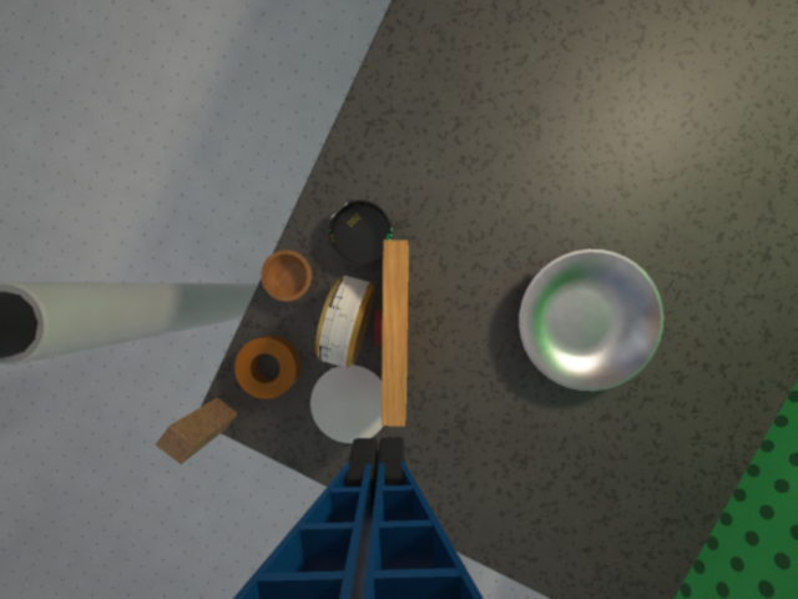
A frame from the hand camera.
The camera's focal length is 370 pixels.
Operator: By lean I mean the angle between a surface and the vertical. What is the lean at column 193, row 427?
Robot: 0 deg.
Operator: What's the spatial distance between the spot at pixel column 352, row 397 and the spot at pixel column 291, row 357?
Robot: 0.079 m.
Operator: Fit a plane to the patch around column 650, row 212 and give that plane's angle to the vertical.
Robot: 90 deg.
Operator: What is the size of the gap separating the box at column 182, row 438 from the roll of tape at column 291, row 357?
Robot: 0.035 m.
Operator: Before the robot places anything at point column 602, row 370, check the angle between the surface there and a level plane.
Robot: 40 deg.
